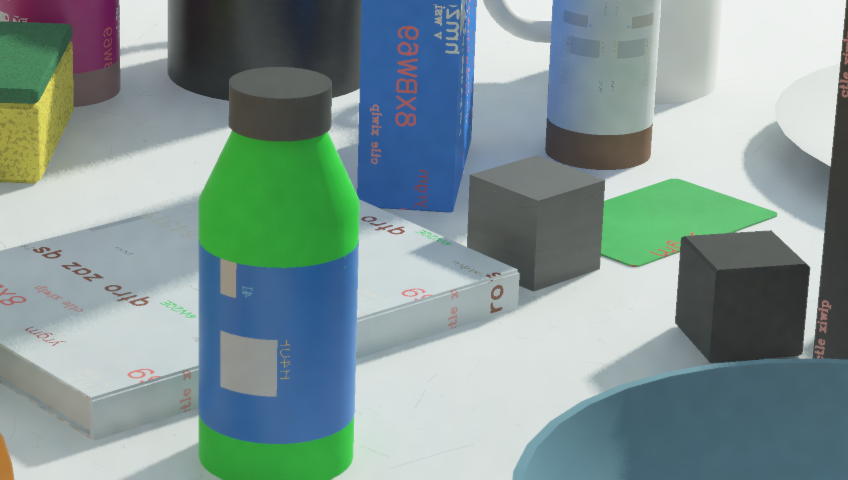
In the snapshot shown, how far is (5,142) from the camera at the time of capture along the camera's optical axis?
1003 mm

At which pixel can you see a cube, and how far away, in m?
(742, 296), 0.861 m

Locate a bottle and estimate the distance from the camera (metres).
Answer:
[277, 287], 0.748 metres

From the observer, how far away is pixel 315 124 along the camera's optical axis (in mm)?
744

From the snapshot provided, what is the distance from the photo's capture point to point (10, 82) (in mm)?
1003

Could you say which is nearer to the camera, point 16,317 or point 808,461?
point 808,461

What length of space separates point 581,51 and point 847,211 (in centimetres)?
27.0

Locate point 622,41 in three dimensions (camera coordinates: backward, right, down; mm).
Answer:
(-1028, 79, -79)

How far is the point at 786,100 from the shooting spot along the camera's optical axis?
1090mm

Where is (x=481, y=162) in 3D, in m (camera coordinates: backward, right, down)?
(-1.051, 0.023, -0.032)

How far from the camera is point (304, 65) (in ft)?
3.643

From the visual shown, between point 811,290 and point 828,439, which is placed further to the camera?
point 811,290

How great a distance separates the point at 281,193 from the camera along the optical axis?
742mm

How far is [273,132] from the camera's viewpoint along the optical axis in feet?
2.427

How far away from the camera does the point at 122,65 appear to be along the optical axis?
3.799ft

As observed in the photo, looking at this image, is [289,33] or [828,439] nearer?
[828,439]

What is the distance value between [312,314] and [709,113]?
0.406 meters

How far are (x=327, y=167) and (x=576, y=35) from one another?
0.301 metres

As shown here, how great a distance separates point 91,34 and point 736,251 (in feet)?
1.125
